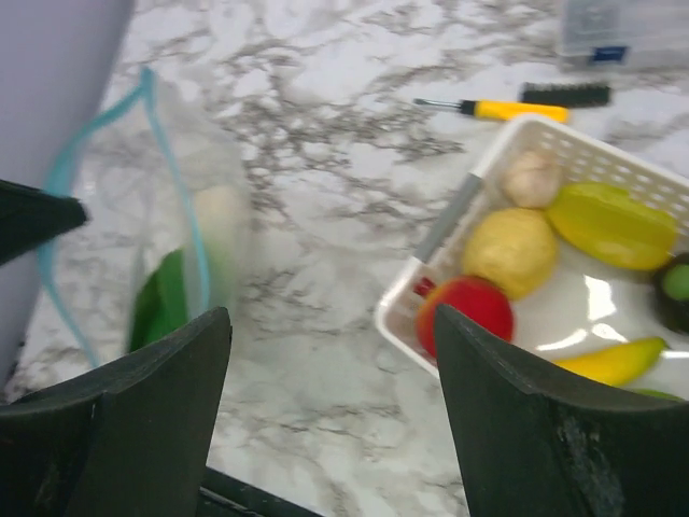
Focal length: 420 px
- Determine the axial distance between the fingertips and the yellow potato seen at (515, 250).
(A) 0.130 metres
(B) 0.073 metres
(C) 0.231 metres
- A
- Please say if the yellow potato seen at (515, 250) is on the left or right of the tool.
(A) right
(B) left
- A
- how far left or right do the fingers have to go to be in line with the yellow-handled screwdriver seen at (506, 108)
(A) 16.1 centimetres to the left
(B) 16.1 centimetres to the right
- B
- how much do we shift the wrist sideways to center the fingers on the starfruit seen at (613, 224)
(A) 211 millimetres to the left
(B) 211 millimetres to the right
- B
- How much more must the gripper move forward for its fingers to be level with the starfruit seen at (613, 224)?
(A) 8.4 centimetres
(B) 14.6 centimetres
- B
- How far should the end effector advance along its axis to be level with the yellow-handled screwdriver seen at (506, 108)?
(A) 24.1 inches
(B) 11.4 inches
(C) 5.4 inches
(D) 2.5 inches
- B
